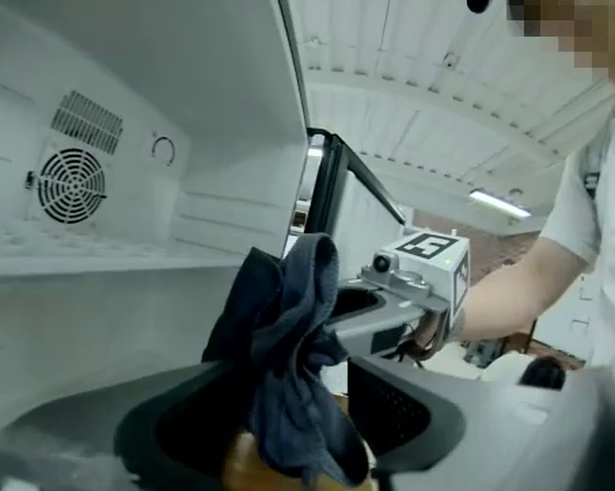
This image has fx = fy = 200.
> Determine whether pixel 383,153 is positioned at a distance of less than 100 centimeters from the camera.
nope
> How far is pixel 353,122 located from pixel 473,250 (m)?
The estimated distance from pixel 473,250 to pixel 353,122 is 3.17 meters.
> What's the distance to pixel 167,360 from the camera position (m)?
Pixel 167,360 appears at a camera distance of 0.28 meters.
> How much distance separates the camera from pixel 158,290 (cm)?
From the lens, pixel 158,290 is about 29 centimeters away.
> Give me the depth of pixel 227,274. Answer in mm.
The z-distance from the camera to pixel 227,274 is 289 millimeters.
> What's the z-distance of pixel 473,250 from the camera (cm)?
Pixel 473,250 has a depth from the camera of 340 centimeters.
